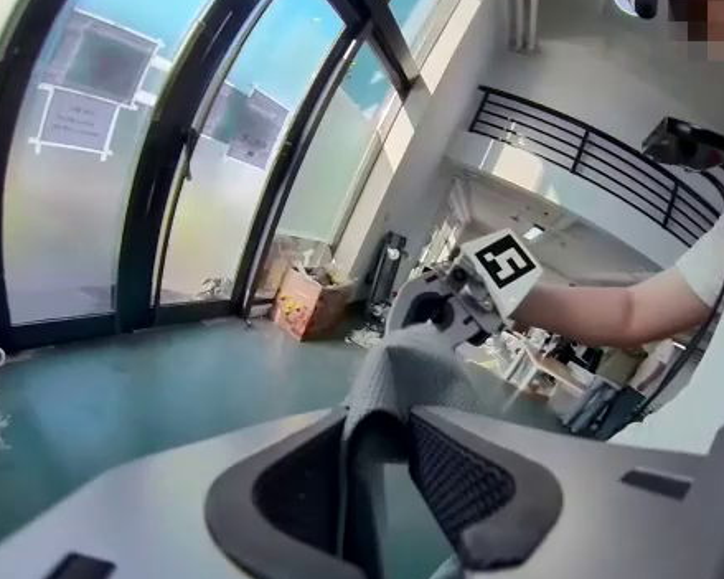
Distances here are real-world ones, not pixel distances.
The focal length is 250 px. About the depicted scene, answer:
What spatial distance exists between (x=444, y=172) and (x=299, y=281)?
2951mm

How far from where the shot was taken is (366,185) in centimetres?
249.6

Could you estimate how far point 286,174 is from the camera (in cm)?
167.4

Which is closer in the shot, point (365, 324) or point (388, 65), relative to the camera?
point (388, 65)

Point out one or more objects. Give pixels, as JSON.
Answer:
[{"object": "dust bag", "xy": [408, 368]}]

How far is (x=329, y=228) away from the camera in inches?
100.28

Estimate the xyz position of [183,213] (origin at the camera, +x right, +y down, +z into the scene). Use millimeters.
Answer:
(-1019, -429, 1246)

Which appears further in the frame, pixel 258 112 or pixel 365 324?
pixel 365 324

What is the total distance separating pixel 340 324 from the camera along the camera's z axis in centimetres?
274.2

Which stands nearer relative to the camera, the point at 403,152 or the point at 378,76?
the point at 378,76

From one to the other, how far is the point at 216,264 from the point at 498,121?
4.07 metres

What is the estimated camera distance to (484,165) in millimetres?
3120

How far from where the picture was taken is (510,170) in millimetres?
2994

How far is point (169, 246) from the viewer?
1260 millimetres

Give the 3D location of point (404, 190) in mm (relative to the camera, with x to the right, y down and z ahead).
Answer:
(493, -1172, 2789)

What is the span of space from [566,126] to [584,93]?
734mm

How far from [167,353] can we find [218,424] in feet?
1.84

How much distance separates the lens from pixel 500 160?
302.1cm
